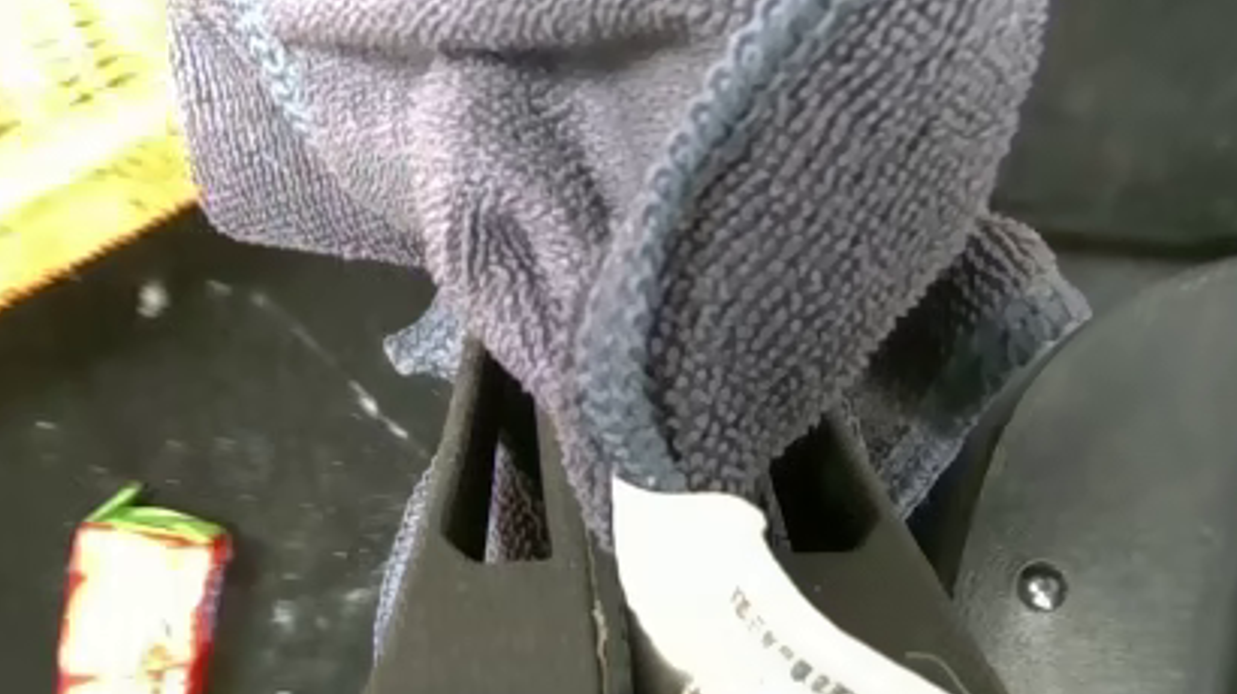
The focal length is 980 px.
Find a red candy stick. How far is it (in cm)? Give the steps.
Pixel: (137, 674)
Endpoints: (58, 654), (207, 676)
Apparent size = sqrt((207 - 58)^2 + (676 - 654)^2) = 151 px
Actual size ≈ 3.3 cm
Depth = focal length * actual size / apparent size = 980 * 3.3 / 151 = 21.4 cm
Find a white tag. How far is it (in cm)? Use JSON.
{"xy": [776, 626], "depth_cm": 6.8}
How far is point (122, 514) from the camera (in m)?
0.227
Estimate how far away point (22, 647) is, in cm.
23.0
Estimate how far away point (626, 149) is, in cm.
7.2
